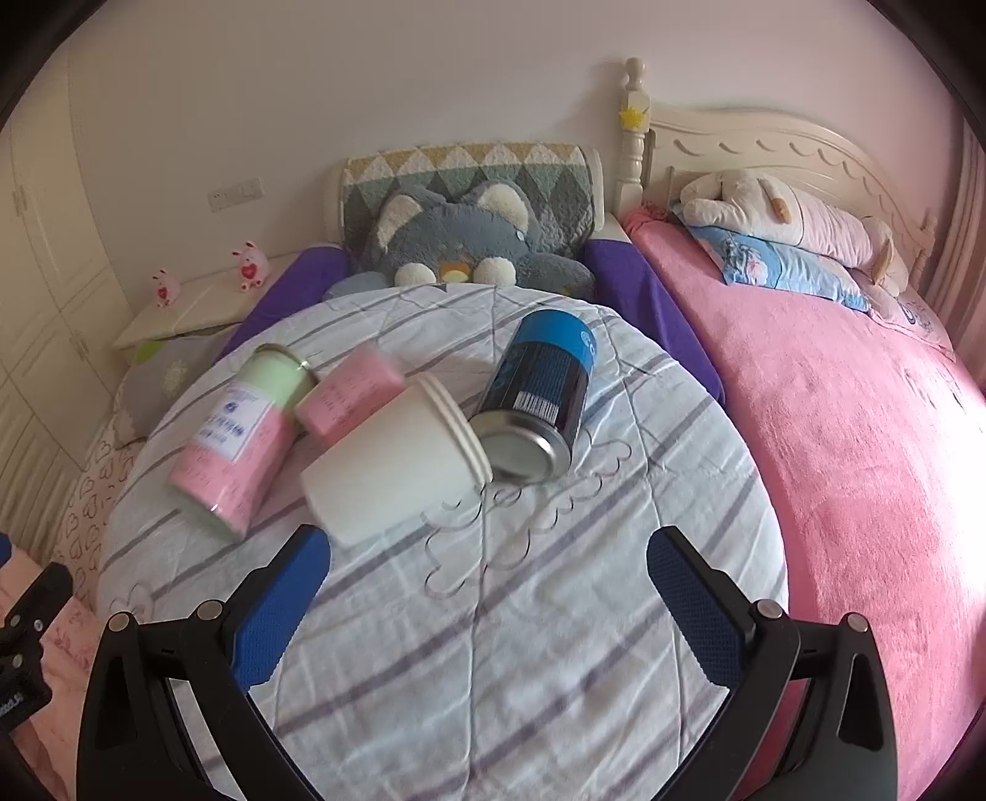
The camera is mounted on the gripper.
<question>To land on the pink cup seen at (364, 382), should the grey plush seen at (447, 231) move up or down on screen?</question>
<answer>Down</answer>
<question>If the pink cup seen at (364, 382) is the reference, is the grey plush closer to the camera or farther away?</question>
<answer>Farther</answer>
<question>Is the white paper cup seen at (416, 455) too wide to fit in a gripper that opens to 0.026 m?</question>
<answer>Yes</answer>
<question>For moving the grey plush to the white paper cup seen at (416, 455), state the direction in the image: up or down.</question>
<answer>Down</answer>
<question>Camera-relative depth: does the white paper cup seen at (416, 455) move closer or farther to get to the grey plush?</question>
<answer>Farther</answer>
